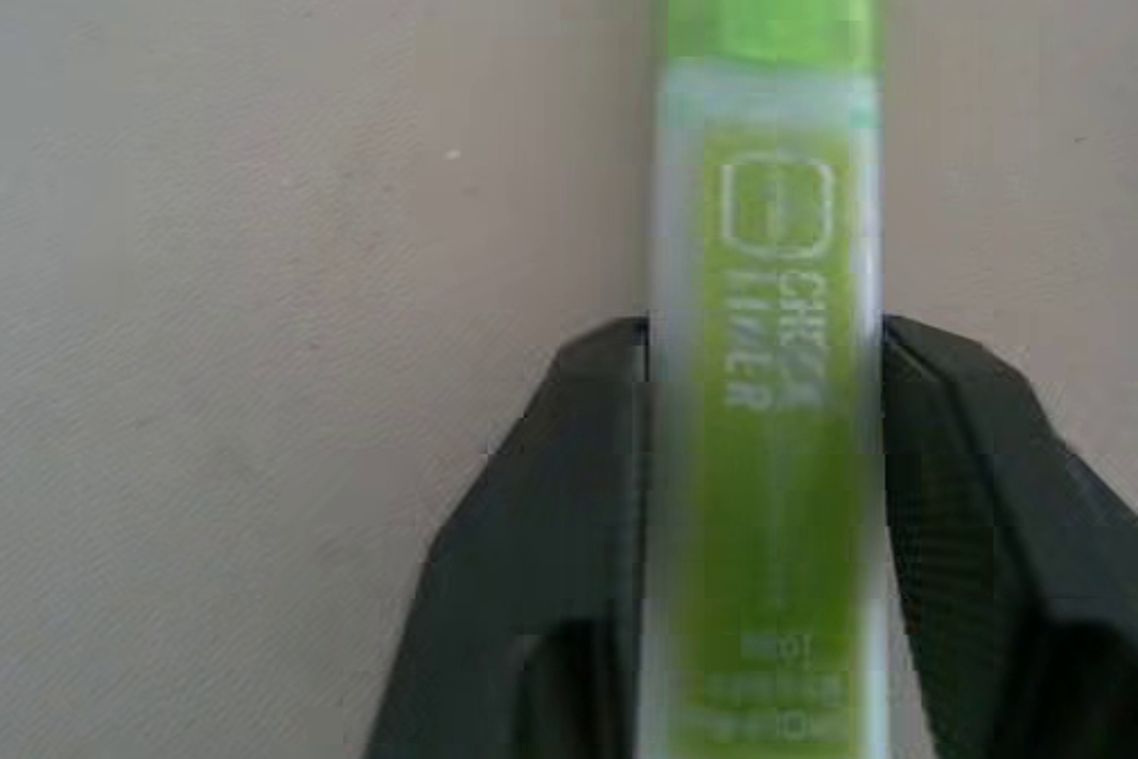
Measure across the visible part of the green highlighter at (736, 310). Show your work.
Real span ≈ 2.4 cm
Edge pixels: (651, 310), (879, 310)
Span in pixels = 879 - 651 = 228 px
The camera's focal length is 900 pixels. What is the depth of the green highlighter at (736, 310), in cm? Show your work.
Depth = focal length × real span / span in pixels = 900 × 2.4 / 228 = 9.5 cm
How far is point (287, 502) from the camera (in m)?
0.098
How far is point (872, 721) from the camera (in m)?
0.085
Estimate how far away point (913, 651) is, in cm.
8.2
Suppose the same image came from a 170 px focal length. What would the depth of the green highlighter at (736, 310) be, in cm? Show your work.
Depth = focal length × real span / span in pixels = 170 × 2.4 / 228 = 1.8 cm
